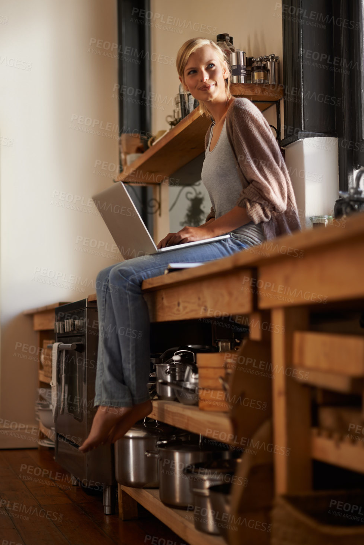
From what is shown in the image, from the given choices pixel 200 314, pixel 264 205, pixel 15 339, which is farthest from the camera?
pixel 15 339

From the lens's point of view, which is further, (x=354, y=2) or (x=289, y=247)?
(x=354, y=2)

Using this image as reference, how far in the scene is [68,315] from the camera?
8.71 feet

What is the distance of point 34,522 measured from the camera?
202 cm

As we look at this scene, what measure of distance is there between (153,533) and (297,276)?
1.20 m

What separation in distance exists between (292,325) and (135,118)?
3.15 m

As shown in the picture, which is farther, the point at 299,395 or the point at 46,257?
the point at 46,257

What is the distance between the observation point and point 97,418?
175 cm

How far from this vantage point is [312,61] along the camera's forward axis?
2.22 meters

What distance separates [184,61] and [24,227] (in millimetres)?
1953

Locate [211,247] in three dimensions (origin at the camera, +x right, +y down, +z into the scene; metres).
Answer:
(0.08, -0.07, 1.79)

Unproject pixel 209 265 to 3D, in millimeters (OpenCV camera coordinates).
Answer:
(56, -15, 1312)

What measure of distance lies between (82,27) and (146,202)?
1.18m

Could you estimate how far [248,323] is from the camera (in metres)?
1.65

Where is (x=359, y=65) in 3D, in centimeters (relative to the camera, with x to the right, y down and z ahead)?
(59, -69, 214)

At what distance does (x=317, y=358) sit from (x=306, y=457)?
19cm

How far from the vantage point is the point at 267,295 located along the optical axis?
3.86 feet

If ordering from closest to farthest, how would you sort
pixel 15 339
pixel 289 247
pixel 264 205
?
pixel 289 247 < pixel 264 205 < pixel 15 339

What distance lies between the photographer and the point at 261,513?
3.76ft

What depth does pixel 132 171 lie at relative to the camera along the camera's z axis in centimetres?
353

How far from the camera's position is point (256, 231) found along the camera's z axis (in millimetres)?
1840

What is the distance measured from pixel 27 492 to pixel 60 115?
2.36 meters

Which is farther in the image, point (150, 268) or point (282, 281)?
point (150, 268)
